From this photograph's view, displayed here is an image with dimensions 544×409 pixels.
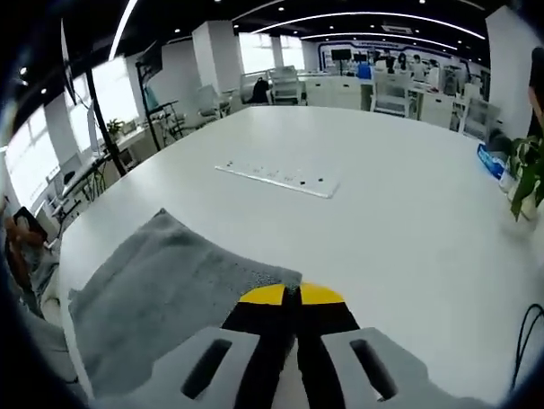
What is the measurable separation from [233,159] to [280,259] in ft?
1.06

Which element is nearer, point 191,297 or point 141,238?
point 191,297

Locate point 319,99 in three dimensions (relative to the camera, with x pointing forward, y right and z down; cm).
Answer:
(227.8, 63.0, -145.0)

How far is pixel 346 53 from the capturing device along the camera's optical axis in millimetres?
3749

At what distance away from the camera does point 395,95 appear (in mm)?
1633

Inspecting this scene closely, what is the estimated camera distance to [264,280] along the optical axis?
0.20 meters

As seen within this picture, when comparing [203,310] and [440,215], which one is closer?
[203,310]

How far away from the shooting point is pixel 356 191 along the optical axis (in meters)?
0.30

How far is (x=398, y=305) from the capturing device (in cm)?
14.8

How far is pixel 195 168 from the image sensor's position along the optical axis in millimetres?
479

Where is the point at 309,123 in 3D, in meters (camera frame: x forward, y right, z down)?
(0.608, 0.126, -0.280)

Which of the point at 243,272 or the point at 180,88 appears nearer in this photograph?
the point at 243,272

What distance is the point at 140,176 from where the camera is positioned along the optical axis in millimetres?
547

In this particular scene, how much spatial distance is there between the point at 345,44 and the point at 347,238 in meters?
7.49

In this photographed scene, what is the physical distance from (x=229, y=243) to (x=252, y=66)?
5.91 m

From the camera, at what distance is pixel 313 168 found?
0.38 metres

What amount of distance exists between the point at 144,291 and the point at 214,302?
0.408ft

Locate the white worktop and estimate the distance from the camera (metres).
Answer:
[393, 223], 0.232 metres
